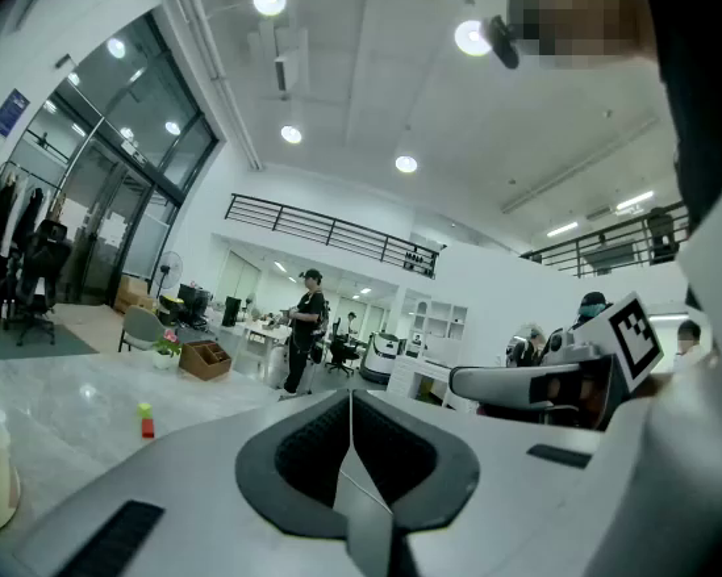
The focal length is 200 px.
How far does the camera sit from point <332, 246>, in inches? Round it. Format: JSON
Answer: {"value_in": 202}
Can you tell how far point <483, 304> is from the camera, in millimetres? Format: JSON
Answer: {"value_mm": 3209}
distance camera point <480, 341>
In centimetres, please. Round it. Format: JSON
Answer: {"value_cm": 299}
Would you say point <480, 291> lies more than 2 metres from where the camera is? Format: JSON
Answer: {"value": true}
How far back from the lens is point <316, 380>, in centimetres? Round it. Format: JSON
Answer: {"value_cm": 311}
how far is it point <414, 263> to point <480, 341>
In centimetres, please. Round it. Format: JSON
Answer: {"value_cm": 304}
